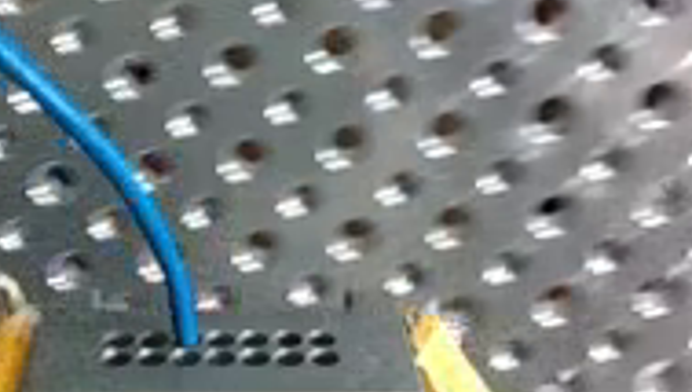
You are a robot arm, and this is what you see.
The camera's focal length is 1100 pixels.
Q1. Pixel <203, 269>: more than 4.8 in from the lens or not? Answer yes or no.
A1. yes

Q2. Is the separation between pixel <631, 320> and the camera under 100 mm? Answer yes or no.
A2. no

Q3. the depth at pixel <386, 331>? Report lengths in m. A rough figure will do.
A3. 0.12

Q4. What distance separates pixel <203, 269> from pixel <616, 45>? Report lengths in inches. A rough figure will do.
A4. 4

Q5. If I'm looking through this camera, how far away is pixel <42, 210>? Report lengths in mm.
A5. 224

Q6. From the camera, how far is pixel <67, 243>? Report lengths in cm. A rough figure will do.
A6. 23

